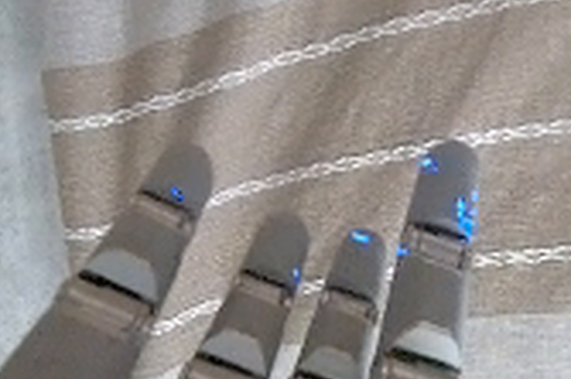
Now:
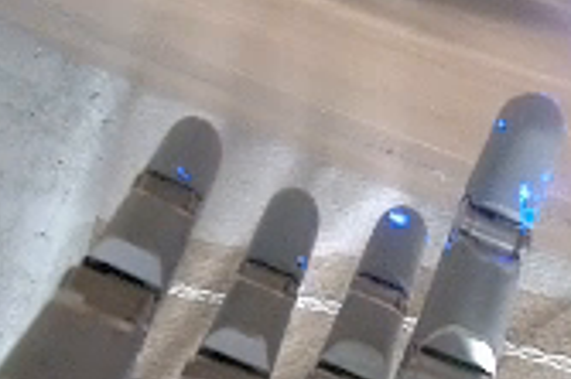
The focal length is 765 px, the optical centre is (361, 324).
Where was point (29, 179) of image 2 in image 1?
out of view
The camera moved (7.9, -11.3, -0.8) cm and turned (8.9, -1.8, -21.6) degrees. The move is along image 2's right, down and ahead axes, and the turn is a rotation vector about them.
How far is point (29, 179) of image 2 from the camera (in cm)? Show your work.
Match in image 1: out of view, so can't triangulate
Depth by eye: about 84.3 cm
